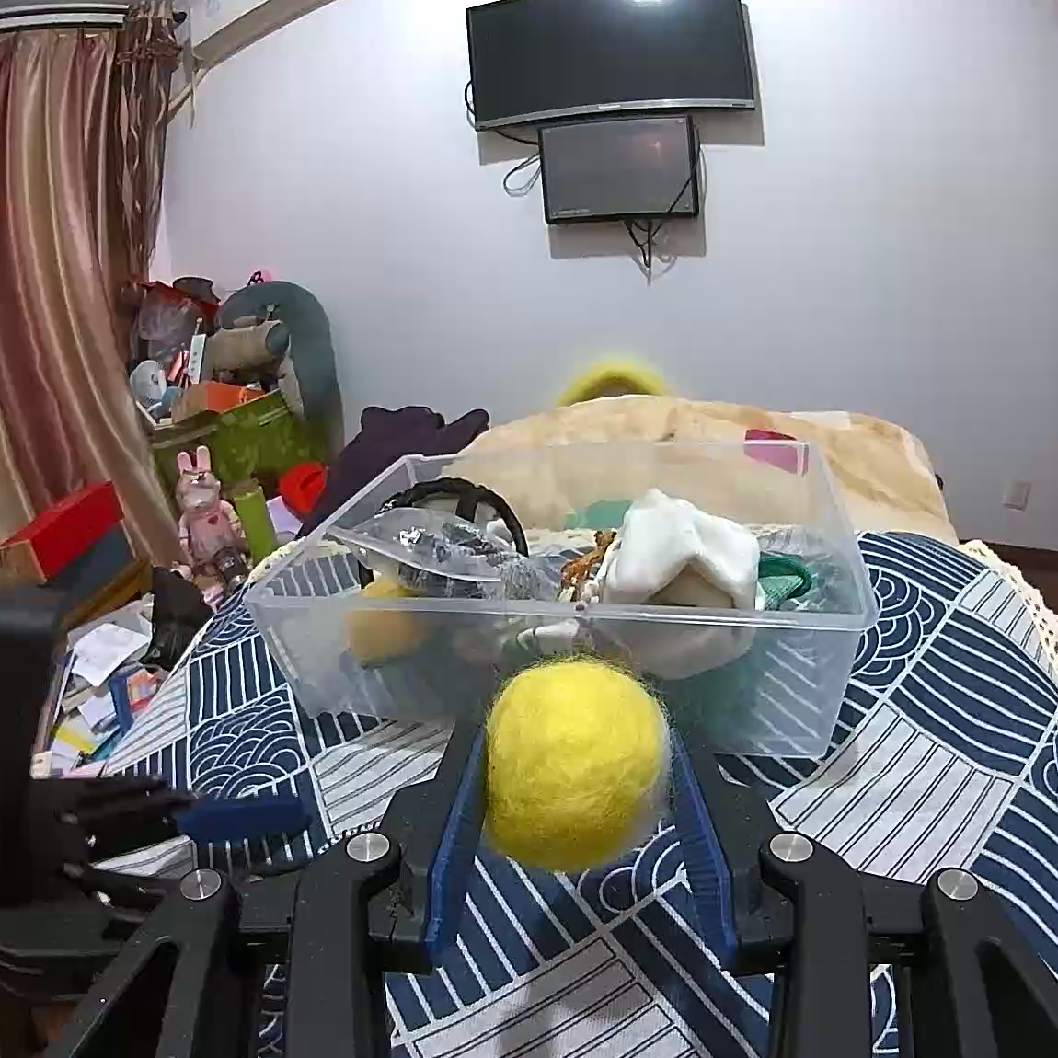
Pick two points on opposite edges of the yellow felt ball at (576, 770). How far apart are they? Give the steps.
True size ≈ 4.4 cm
Opposite edges: (574, 869), (580, 658)
Size in the image = √((580 − 574)² + (869 − 658)²) = 211 px
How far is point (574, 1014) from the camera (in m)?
0.138
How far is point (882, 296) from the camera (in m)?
1.174
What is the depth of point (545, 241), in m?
1.308
